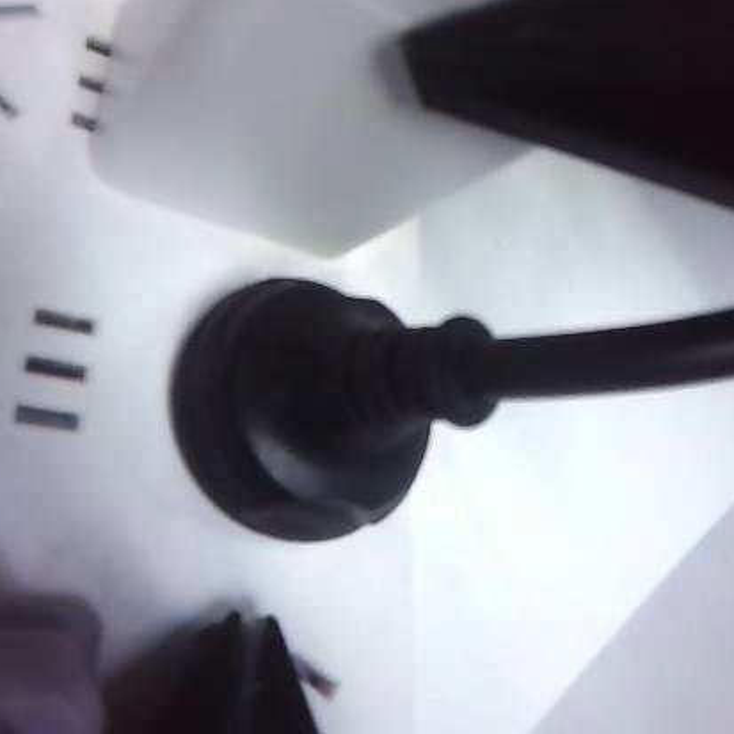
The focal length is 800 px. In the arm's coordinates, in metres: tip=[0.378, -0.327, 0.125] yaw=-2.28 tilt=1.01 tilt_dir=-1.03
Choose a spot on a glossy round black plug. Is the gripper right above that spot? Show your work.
Glossy round black plug: at (287, 409)
Going straight down, the gripper lands at: (223, 635)
Offset right in the picture ≈ 0.000 m
Offset up in the picture ≈ 0.025 m
Picture right, in the arm's axes = (cos(yaw), sin(yaw)) = (cos(-2.28), sin(-2.28)) = (-0.651, -0.759)
Picture up, in the arm's axes = (-sin(yaw), cos(yaw)) = (0.759, -0.651)
Move = offset right · picture right + offset up · picture up = 0.000 · (-0.651, -0.759) + 0.025 · (0.759, -0.651) = (0.019, -0.016) m
New position = tip + move = (0.378, -0.327) + (0.019, -0.016) = (0.397, -0.343) m
Length of the move = √(0.019² + (-0.016)²) = 0.025 m
Lined up (within 0.02 m)? 0.025 ≥ 0.02, so no
